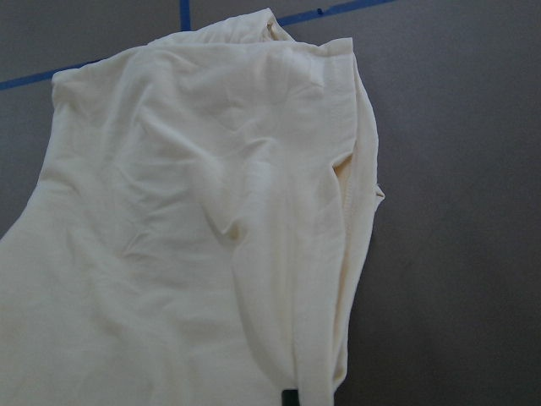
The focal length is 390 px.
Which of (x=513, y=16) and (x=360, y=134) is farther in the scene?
(x=513, y=16)

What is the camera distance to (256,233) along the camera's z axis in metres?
0.27

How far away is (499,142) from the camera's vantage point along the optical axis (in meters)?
0.29

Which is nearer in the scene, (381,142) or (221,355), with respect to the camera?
(221,355)

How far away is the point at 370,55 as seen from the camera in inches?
13.01

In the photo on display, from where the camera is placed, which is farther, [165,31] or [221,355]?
[165,31]

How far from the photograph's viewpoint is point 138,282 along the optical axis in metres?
0.29

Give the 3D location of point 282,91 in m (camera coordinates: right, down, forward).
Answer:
(0.009, -0.092, 0.326)

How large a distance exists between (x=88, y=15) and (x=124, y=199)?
0.23 metres

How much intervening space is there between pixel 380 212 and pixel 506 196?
8.6 cm

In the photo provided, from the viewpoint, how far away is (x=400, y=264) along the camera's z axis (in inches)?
10.59

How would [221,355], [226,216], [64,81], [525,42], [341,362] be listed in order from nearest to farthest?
[341,362]
[221,355]
[226,216]
[525,42]
[64,81]

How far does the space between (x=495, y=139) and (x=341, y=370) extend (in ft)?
0.66

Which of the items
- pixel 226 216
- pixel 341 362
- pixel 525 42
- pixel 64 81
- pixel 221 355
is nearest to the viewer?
pixel 341 362

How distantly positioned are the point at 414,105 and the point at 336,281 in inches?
6.32

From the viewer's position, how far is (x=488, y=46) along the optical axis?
1.029 feet

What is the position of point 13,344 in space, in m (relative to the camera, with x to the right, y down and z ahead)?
(-0.192, 0.106, 0.289)

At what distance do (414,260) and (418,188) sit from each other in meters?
0.05

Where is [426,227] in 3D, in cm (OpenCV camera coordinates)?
(10.9, 1.8, 27.5)

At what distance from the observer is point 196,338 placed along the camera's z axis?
26.3cm

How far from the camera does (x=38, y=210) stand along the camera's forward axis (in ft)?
1.07

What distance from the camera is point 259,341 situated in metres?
0.24

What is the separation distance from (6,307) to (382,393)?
28.0cm
